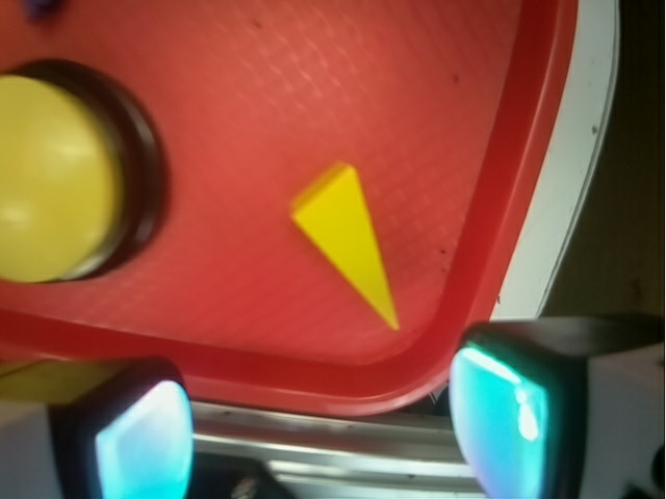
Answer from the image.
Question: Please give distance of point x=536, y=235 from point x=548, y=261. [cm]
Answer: 1.6 centimetres

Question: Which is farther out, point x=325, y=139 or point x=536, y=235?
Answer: Point x=536, y=235

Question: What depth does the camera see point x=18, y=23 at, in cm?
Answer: 12.0 centimetres

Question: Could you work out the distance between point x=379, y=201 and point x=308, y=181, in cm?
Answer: 3.1 centimetres

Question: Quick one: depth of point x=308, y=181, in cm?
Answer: 14.3 centimetres

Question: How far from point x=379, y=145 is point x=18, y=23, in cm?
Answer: 15.7 centimetres

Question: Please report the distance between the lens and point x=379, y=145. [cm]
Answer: 14.1 centimetres

